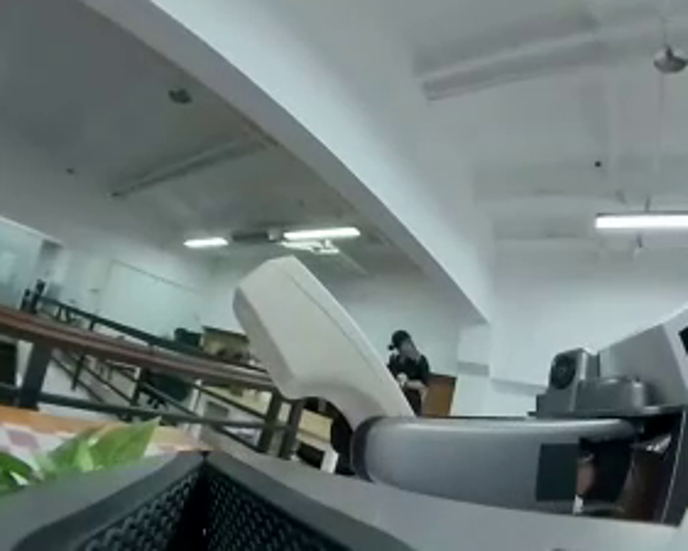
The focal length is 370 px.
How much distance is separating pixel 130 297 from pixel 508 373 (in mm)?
4996

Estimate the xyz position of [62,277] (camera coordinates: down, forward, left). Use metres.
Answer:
(0.050, 4.042, 3.768)

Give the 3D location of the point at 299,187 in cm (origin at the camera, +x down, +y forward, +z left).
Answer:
(-108.7, 453.7, 50.7)

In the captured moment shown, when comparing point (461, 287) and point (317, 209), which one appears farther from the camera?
point (317, 209)

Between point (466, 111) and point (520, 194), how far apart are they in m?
1.318

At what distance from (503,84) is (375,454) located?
3247mm

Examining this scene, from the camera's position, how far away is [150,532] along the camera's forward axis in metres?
0.067

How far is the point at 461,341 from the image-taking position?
4.868 metres

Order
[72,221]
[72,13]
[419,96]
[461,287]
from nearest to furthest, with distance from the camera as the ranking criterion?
[72,13]
[419,96]
[461,287]
[72,221]

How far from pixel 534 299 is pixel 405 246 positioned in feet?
8.810

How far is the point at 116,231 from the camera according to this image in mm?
4647

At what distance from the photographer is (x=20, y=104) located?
278.9 centimetres

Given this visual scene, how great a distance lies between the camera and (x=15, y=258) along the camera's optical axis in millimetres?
3675

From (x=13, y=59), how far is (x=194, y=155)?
2232 millimetres

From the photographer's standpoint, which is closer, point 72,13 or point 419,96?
point 72,13

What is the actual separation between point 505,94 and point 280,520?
354.9cm

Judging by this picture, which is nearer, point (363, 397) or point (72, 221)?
point (363, 397)

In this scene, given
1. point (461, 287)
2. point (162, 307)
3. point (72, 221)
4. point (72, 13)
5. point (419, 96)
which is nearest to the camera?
point (72, 13)

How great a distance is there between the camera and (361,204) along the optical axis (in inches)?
93.24

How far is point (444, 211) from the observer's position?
341.4 centimetres

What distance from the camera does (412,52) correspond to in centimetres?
278.5

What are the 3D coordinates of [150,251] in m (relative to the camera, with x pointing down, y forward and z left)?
(-0.372, 4.986, 2.838)

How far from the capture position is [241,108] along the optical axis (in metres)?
1.572
